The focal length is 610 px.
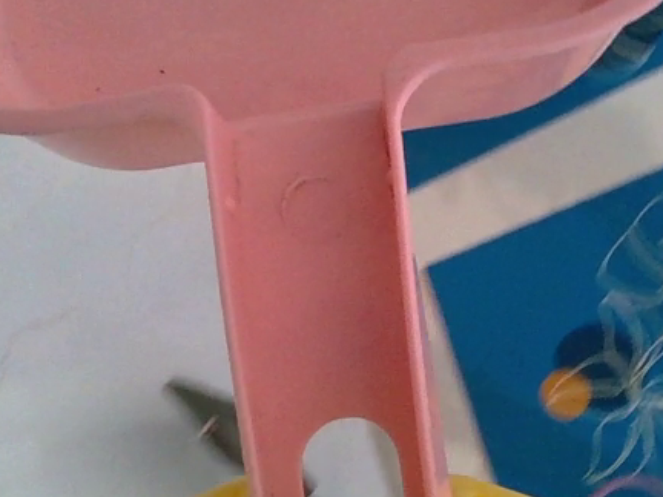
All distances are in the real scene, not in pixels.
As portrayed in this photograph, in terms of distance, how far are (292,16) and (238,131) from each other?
47 mm

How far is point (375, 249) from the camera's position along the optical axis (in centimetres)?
8.3

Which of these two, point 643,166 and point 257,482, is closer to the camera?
point 257,482

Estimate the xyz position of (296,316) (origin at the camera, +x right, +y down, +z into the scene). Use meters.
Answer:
(-0.005, 0.009, 0.081)

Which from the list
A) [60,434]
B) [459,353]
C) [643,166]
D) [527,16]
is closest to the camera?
[527,16]

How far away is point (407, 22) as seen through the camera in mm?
120

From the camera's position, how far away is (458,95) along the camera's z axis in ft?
0.296

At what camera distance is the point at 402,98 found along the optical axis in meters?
0.081

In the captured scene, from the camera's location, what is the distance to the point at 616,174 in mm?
745

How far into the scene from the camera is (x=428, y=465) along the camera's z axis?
73mm

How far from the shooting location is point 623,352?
28.53 inches

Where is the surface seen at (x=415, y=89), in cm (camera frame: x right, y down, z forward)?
(1.2, -2.2, 8.4)

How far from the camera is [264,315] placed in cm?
8.1

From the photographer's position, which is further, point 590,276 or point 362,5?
point 590,276

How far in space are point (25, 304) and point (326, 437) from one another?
398mm

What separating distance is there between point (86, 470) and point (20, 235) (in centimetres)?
20.9

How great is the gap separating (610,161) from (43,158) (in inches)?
25.33
